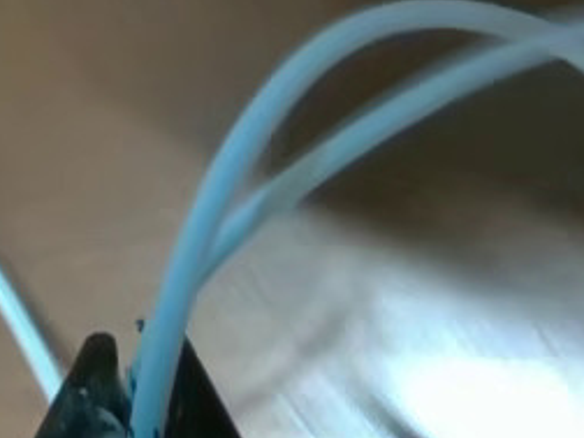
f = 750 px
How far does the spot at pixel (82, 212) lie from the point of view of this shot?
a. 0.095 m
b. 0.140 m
b. 0.140 m

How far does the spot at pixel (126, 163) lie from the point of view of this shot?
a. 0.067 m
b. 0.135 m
b. 0.135 m

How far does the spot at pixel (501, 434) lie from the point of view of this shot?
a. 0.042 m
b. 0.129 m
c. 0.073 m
b. 0.129 m

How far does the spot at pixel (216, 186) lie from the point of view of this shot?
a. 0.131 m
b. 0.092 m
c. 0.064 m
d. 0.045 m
a. 0.131 m

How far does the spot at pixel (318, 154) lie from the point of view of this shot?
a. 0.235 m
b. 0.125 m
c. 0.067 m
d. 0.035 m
b. 0.125 m

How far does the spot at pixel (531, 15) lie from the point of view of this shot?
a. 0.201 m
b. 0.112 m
b. 0.112 m

